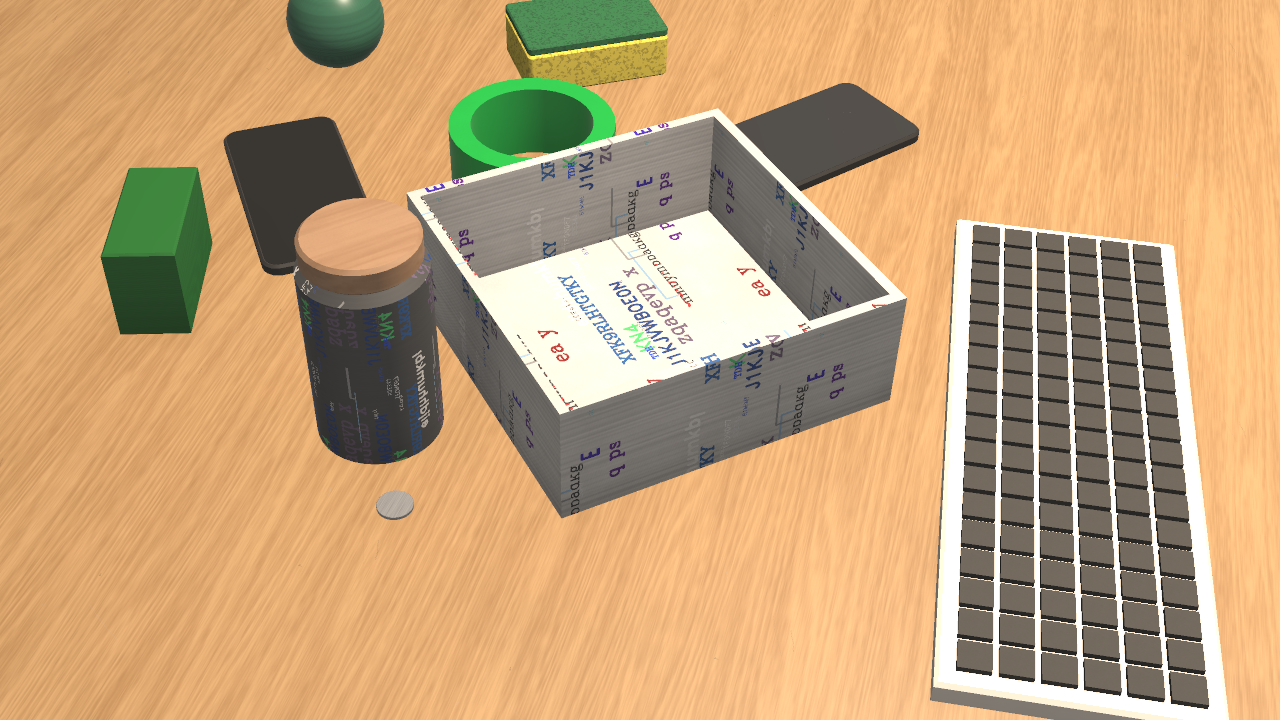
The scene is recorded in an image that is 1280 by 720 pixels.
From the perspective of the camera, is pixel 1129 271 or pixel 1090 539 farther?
pixel 1129 271

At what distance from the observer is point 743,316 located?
3.040ft

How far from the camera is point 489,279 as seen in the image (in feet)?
3.11

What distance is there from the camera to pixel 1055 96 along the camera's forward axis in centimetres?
111.7

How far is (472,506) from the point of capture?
815mm

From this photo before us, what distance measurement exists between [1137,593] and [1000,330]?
196 millimetres

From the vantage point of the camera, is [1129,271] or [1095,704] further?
[1129,271]

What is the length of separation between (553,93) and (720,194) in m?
0.13

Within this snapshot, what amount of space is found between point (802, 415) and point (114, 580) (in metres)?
0.36

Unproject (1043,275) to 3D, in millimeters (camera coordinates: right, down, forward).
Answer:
(236, -49, 939)

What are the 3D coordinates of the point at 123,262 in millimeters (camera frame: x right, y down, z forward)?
(-281, -53, 873)

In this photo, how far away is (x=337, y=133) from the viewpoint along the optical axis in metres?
1.05

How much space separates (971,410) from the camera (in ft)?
2.79

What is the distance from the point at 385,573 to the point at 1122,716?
349 mm

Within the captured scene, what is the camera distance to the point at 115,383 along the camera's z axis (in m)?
0.88

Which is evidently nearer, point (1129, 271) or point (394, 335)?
point (394, 335)

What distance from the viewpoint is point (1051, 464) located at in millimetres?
822
